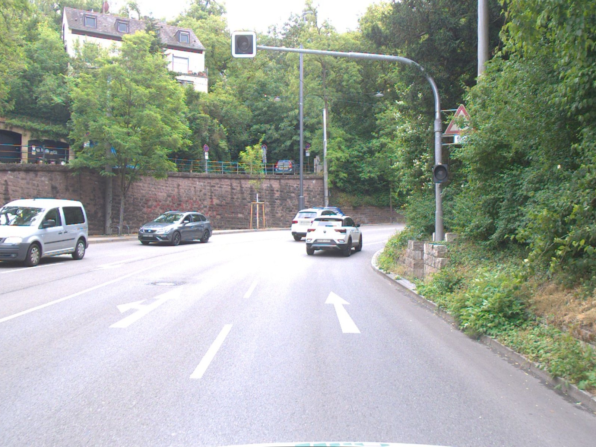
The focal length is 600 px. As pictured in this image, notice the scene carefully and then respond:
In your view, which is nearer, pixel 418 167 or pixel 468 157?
pixel 468 157

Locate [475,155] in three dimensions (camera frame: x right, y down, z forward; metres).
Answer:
(3.32, -1.22, 11.16)

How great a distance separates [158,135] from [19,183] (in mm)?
8661

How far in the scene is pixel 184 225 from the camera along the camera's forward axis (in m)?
27.6

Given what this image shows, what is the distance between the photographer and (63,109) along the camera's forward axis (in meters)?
45.6

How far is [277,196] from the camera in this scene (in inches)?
1866

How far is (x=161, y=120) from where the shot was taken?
101ft

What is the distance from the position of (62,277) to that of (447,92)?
10.8 meters

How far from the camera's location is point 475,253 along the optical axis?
12171 millimetres

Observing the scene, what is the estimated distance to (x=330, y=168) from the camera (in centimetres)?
5240

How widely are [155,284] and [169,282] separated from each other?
17.5 inches

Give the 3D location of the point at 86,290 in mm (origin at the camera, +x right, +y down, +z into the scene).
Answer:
(-4336, 1309, 12460)

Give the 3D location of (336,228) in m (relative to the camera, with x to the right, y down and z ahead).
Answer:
(1.52, 0.18, 23.47)

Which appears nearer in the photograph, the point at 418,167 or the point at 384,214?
the point at 418,167

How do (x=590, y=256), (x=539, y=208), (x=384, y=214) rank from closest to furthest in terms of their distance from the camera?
(x=590, y=256)
(x=539, y=208)
(x=384, y=214)

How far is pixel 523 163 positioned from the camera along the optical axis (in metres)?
11.2

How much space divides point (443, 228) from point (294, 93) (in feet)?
128

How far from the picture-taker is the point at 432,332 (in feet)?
28.2

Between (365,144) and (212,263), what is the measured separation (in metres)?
36.5

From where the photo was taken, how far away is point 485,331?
807cm

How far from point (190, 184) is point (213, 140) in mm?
14096

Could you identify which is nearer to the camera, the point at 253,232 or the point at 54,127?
the point at 253,232

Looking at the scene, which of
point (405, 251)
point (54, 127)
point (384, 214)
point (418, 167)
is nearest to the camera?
point (405, 251)
